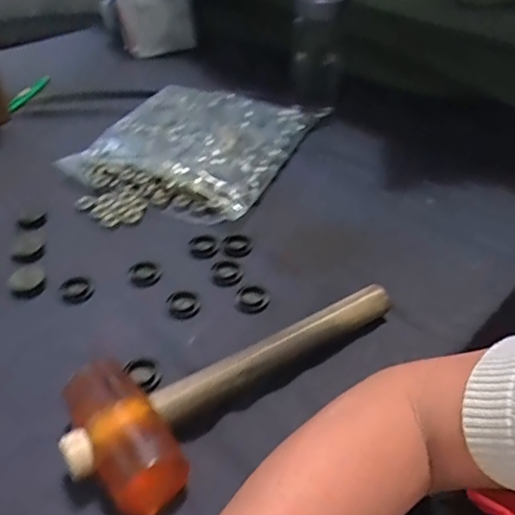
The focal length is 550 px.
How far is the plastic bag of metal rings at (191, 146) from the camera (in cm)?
71.9
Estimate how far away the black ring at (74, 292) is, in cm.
54.7
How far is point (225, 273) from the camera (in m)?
0.56
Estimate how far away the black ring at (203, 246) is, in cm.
59.6
